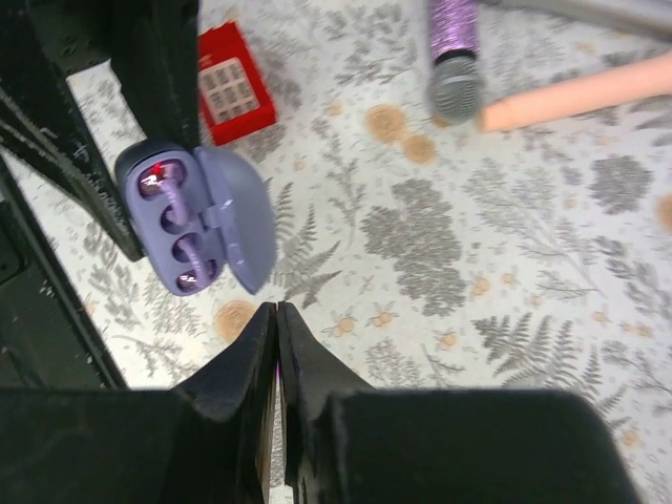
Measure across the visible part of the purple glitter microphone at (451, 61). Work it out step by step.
Real span ≈ 3.6 cm
Edges: (434, 61), (476, 61)
Span in pixels = 476 - 434 = 42 px
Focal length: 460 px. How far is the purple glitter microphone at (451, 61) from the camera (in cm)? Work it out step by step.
Distance = focal length · real span / span in pixels = 460 · 3.6 / 42 = 39.4 cm
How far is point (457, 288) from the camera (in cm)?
41.8
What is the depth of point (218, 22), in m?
0.46
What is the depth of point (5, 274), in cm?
41.7
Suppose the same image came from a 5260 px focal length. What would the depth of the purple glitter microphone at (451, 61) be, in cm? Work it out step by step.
Distance = focal length · real span / span in pixels = 5260 · 3.6 / 42 = 450.9 cm
